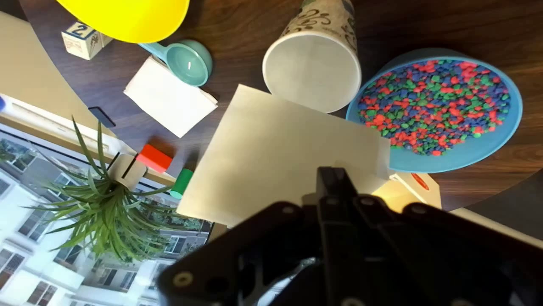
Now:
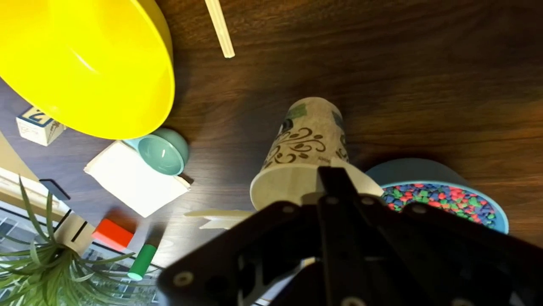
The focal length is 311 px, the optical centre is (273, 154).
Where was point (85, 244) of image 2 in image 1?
[134, 181]
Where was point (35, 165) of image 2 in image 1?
[84, 93]
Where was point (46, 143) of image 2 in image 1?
[88, 57]
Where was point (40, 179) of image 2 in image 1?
[89, 107]
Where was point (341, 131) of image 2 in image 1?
[350, 15]
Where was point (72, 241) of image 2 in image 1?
[122, 178]
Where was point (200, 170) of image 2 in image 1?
[224, 84]
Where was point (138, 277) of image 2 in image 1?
[179, 196]
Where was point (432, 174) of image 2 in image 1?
[442, 53]
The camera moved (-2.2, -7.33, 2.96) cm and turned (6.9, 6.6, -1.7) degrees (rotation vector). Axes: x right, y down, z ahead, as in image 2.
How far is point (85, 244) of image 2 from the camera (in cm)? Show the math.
Same point in image 1: (134, 181)
Lens distortion: small
Without the rotation = (134, 181) rotated by (-6.9, -6.6, 1.7) degrees = (84, 217)
Disparity in y = 217 - 244 = -27 px
Pixels from centre = 217 - 154 = 63 px
Depth = (focal length · move down - pixels from centre · move ahead) / disparity = (311 · (-7.33) - 63 · 2.96) / (-27) = (-2279.63 - 186.48) / (-27) = -2466.11 / (-27) = 91.3 cm
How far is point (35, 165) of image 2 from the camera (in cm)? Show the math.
Same point in image 1: (84, 93)
Lens distortion: small
Without the rotation = (84, 93) rotated by (-6.9, -6.6, 1.7) degrees = (37, 121)
Disparity in y = 121 - 165 = -44 px
Pixels from centre = 121 - 154 = -33 px
Depth = (focal length · move down - pixels from centre · move ahead) / disparity = (311 · (-7.33) - (-33) · 2.96) / (-44) = (-2279.63 - (-97.68)) / (-44) = -2181.95 / (-44) = 49.6 cm
